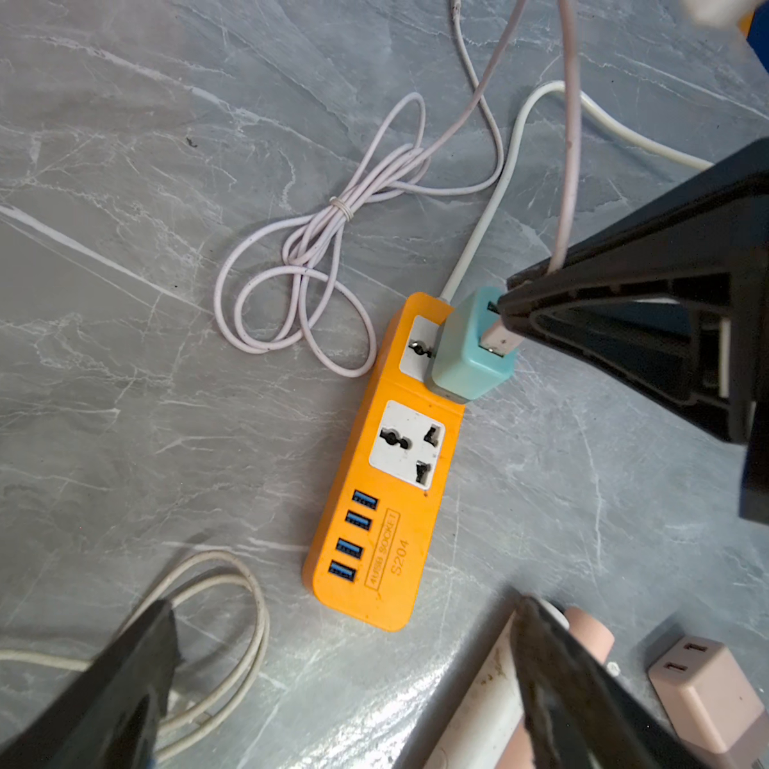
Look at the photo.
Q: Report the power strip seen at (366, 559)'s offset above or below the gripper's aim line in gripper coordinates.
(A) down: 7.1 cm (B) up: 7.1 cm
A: (A) down: 7.1 cm
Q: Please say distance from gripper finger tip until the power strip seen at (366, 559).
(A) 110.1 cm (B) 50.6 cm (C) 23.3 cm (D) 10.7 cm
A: (D) 10.7 cm
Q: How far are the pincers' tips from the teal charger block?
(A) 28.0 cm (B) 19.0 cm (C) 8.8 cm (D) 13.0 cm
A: (D) 13.0 cm
